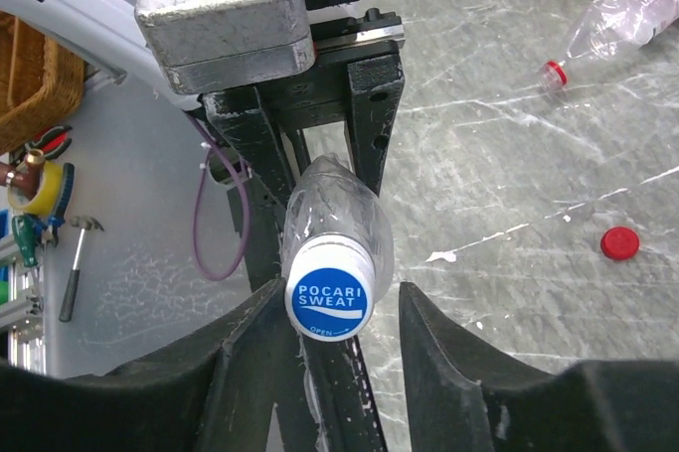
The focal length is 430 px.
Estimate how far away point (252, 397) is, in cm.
10.5
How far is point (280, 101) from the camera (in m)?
0.19
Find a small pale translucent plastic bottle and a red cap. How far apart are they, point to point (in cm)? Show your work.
Small pale translucent plastic bottle: pixel (327, 216), depth ≈ 18.0 cm
Red cap: pixel (620, 240), depth ≈ 41.1 cm
Gap in the image plane ≈ 26.6 cm
Depth gap = 41.1 - 18.0 = 23.1 cm
Straight-line distance = √(gap in the image plane² + depth gap²) = √(26.6² + 23.1²) = 35.2 cm
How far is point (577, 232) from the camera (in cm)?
43.6
